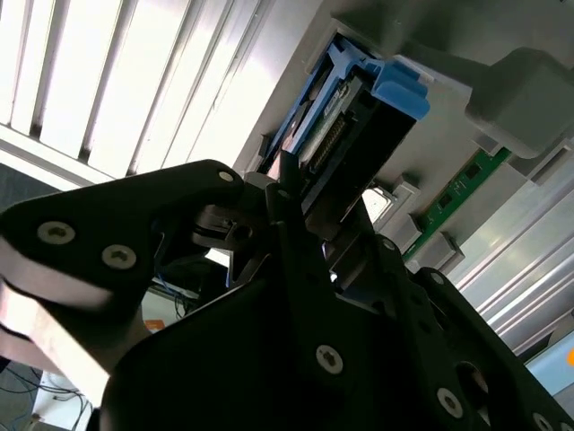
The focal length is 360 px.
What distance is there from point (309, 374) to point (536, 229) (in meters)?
0.33

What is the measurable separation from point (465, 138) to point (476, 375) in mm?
210

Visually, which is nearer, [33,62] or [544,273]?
[33,62]

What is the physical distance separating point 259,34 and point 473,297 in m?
0.31

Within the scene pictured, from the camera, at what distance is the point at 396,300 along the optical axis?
0.09 meters

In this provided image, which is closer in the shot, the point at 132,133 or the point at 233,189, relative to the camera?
the point at 233,189

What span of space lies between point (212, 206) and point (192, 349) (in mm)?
50

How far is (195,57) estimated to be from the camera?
0.25m

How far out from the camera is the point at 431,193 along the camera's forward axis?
283 millimetres

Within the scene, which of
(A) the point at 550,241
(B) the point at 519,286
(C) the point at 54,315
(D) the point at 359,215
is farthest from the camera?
(B) the point at 519,286

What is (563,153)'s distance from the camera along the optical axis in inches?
9.58

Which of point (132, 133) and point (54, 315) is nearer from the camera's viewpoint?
point (54, 315)

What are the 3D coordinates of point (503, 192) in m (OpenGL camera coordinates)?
(0.174, 0.017, -0.282)

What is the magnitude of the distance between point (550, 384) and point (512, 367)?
0.36m

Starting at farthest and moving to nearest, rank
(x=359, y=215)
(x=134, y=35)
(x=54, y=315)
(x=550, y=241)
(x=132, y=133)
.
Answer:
(x=550, y=241)
(x=132, y=133)
(x=134, y=35)
(x=359, y=215)
(x=54, y=315)

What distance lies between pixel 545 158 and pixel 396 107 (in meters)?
0.19

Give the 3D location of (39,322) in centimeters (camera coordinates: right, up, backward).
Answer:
(-4.6, -2.1, -6.6)

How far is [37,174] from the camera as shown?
298 mm

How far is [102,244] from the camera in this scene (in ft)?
0.23

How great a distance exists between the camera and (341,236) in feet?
0.46

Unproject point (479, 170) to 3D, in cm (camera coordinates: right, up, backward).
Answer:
(13.9, 3.1, -25.4)

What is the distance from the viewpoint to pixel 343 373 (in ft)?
0.21

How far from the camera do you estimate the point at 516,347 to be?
1.253ft
